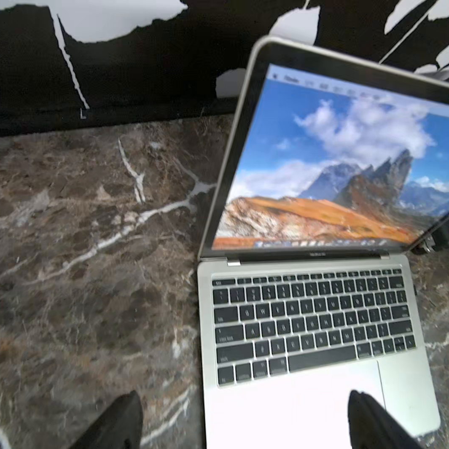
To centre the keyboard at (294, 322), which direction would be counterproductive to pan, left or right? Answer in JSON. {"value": "left"}
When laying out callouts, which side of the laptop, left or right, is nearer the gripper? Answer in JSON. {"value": "left"}
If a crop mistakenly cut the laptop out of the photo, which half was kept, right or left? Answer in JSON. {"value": "left"}
